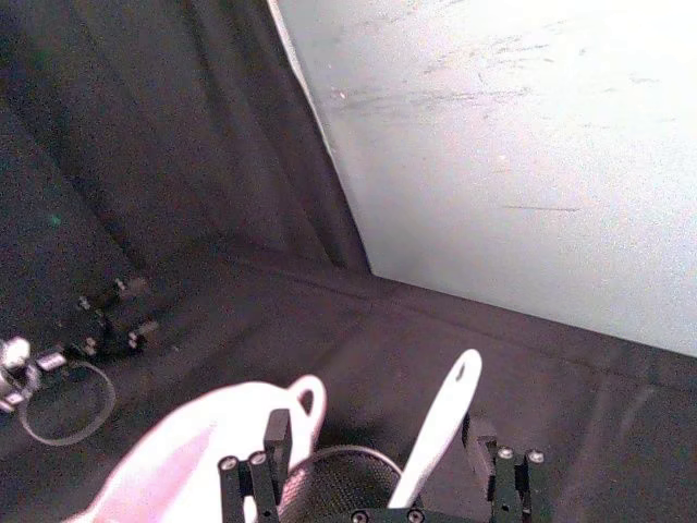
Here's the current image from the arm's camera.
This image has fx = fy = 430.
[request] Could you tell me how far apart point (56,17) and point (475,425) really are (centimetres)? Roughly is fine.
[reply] Roughly 88cm.
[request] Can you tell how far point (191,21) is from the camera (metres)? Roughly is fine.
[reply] Approximately 0.78m.
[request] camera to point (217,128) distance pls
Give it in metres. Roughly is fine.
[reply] It's 0.87m away.
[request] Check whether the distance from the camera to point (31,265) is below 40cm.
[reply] Nope.
